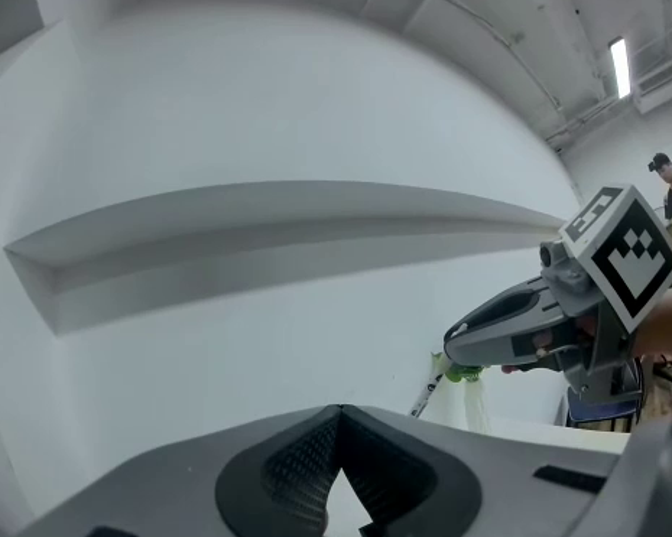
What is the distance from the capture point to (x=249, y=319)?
41.0cm

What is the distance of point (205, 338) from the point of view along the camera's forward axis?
36.9cm

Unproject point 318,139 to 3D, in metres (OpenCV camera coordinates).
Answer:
(-0.034, -0.255, 0.406)

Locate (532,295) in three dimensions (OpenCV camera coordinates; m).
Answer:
(0.169, 0.018, 0.149)

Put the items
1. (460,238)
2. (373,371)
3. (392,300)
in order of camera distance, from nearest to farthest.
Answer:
(373,371) → (392,300) → (460,238)

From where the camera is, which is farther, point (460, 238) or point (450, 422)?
point (460, 238)

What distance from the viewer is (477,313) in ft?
0.570

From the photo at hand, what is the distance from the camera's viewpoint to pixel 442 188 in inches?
19.63

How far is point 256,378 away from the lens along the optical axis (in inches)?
14.83

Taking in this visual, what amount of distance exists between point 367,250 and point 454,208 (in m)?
0.328

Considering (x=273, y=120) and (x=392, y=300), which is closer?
(x=273, y=120)

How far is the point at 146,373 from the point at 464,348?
1.661 feet

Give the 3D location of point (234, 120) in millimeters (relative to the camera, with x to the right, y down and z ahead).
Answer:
(-187, -283, 360)

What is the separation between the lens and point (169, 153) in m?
0.297

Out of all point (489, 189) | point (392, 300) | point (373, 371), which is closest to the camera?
point (373, 371)

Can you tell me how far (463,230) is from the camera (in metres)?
0.756

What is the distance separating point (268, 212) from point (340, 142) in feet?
0.671

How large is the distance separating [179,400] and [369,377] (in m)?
0.400

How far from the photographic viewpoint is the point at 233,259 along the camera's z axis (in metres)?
0.439

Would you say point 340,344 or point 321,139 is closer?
point 321,139

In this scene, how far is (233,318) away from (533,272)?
137.1 cm

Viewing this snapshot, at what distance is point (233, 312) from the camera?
404 mm

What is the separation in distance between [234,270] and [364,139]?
39.5 cm
